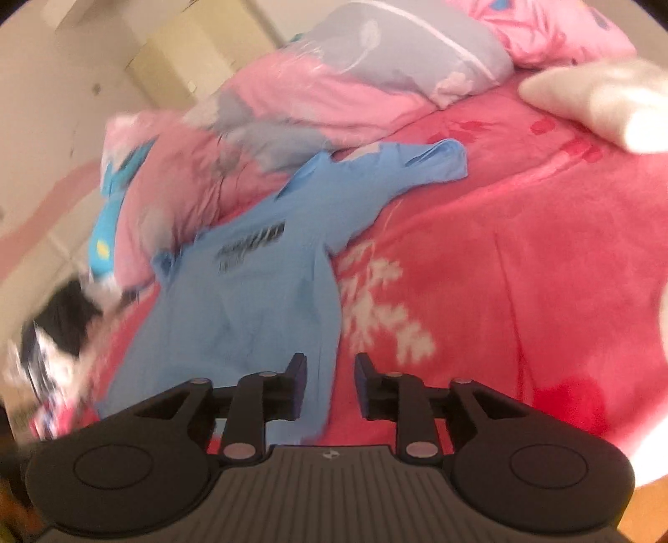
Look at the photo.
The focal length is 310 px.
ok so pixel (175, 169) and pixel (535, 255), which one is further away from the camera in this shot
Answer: pixel (175, 169)
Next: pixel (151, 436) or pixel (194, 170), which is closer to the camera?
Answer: pixel (151, 436)
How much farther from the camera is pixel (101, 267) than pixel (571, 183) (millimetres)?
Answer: 512 mm
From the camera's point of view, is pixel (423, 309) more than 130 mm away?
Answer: yes
